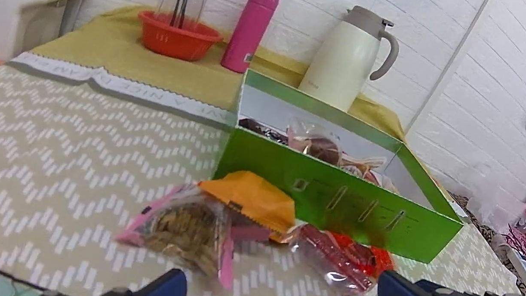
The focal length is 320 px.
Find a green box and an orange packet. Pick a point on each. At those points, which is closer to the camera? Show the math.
Green box: pixel (415, 222), depth ≈ 31.7 cm
Orange packet: pixel (248, 193), depth ≈ 21.3 cm
Depths: 21.3 < 31.7
Answer: orange packet
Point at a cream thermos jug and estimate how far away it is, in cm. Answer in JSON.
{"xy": [341, 65], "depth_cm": 65.1}
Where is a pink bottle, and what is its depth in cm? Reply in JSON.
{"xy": [262, 3], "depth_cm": 56.9}
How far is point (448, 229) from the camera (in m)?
0.329
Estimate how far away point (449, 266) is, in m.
0.386
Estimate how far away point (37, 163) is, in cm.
19.7
